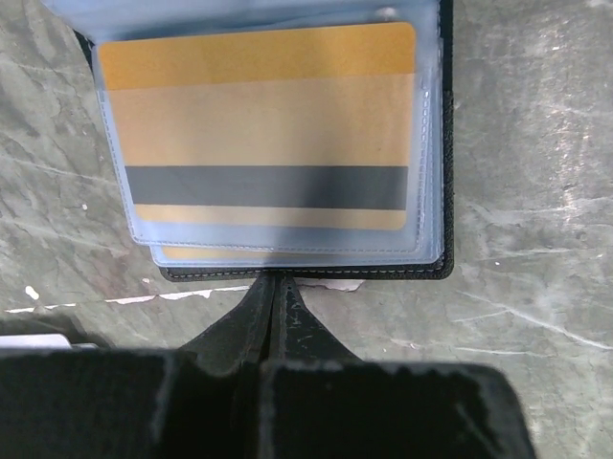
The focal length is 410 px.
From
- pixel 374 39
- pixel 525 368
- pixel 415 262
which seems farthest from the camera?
pixel 525 368

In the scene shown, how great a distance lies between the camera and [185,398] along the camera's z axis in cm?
3.7

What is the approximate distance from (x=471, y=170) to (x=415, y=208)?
0.82 inches

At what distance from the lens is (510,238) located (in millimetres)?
129

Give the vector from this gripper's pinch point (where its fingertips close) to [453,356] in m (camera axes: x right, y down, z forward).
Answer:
(0.065, 0.029, 0.006)

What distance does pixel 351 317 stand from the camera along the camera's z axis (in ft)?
0.508

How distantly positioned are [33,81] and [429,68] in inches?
4.91

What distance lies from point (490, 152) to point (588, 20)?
0.122 feet

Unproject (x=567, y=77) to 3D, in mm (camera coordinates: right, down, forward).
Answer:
(67, -39, 107)

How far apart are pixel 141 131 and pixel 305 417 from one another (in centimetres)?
10.7

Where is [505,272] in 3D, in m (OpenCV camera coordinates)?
(0.064, 0.014, 0.135)

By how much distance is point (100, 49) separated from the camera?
109 millimetres

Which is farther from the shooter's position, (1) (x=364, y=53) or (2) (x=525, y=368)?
(2) (x=525, y=368)

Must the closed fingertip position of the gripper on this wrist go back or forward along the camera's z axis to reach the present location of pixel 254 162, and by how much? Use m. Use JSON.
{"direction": "back", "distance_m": 0.031}

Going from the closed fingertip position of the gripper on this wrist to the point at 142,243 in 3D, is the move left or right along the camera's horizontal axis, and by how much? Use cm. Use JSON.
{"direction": "left", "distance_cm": 4.4}

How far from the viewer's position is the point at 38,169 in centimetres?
14.9

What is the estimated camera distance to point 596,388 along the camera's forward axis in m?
0.151

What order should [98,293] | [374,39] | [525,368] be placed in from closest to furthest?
[374,39] → [525,368] → [98,293]

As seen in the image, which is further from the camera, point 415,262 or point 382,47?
point 415,262

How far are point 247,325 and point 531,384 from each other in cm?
12.1

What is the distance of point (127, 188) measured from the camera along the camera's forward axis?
0.126 metres

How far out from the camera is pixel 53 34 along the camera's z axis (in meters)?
0.125

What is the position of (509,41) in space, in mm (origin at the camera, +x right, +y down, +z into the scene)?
(51, -47, 105)

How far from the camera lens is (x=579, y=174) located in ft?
0.384

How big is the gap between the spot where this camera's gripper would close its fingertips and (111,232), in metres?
0.067

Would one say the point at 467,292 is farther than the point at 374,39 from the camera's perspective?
Yes

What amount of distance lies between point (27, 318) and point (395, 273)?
0.171m
